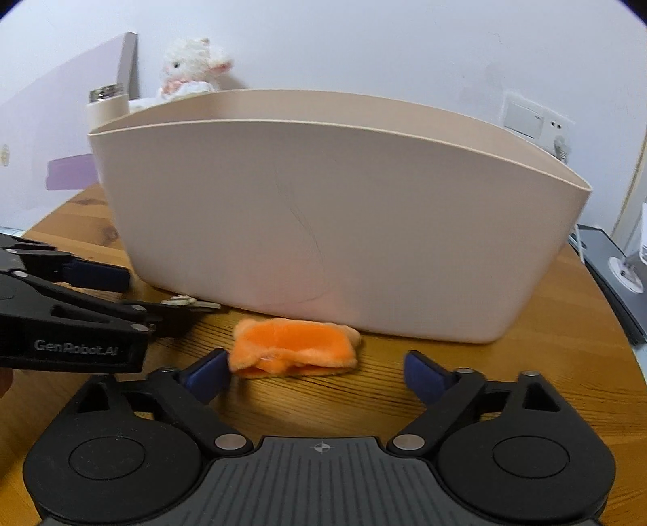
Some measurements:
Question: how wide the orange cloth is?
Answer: 2.7 cm

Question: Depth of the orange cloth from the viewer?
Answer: 13.5 cm

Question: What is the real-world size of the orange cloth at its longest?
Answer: 5.8 cm

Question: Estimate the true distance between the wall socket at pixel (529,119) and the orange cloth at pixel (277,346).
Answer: 59.2 cm

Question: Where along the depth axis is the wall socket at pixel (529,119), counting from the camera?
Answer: 40.2 cm

